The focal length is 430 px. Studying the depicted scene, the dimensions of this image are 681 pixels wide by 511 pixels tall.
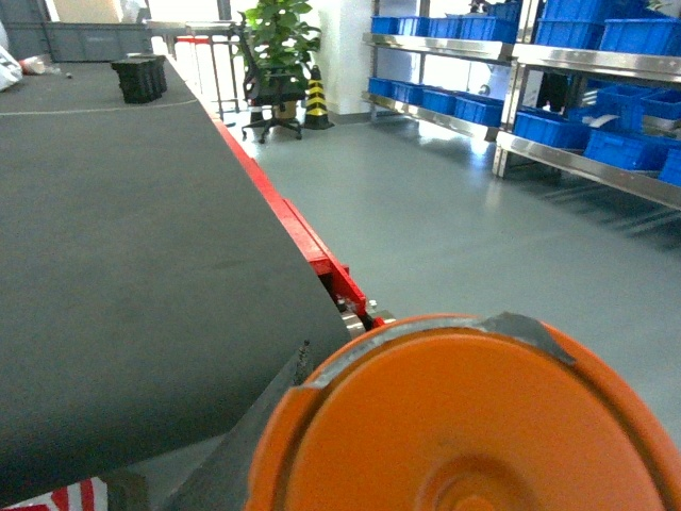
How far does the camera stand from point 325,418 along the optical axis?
3.17 inches

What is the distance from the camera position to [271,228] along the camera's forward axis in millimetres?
649

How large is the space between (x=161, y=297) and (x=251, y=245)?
151 mm

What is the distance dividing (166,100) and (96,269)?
3.995ft

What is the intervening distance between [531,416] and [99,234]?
686 mm

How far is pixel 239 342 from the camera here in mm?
436

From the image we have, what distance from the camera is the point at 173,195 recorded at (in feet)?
2.518

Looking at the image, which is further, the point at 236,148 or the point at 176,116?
the point at 176,116

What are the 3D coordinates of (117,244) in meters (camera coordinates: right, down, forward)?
(-0.328, -0.029, 0.604)

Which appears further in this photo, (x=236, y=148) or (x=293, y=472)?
(x=236, y=148)

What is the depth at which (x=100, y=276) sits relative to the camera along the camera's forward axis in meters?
0.529

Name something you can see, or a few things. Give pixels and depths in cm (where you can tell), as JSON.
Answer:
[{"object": "round orange cap", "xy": [468, 425], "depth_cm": 8.2}, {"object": "blue shelf containers", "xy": [544, 126]}]

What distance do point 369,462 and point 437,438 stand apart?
0.046 ft

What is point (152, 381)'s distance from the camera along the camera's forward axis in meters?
0.387

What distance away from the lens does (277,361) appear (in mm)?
428

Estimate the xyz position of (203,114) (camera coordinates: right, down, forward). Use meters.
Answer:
(-0.456, -0.474, 1.343)

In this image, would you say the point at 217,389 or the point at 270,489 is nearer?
the point at 270,489

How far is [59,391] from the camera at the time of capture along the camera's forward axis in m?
0.373
